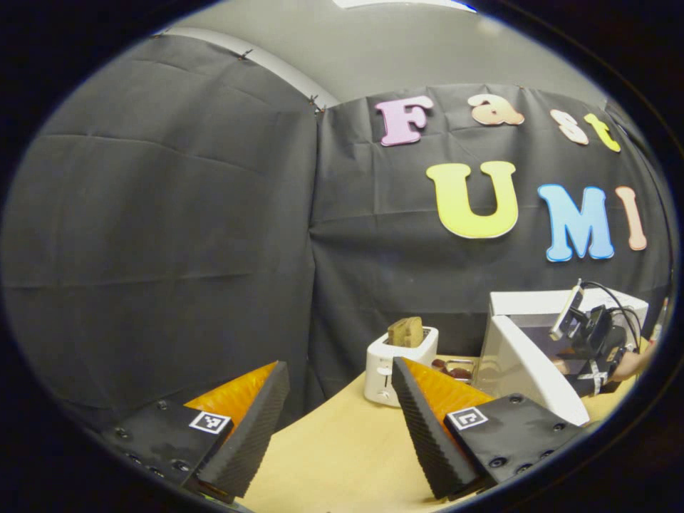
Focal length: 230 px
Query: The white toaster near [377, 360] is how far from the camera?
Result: 444 millimetres
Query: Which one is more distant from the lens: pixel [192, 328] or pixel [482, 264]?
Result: pixel [482, 264]
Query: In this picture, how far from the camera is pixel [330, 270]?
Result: 936 millimetres
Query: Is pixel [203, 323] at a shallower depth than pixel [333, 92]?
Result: yes
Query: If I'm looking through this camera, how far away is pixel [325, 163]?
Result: 1032 millimetres
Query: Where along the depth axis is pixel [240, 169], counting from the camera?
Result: 707 millimetres
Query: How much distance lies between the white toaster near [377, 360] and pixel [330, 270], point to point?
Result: 542 millimetres
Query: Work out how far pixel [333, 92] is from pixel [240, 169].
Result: 2618 millimetres
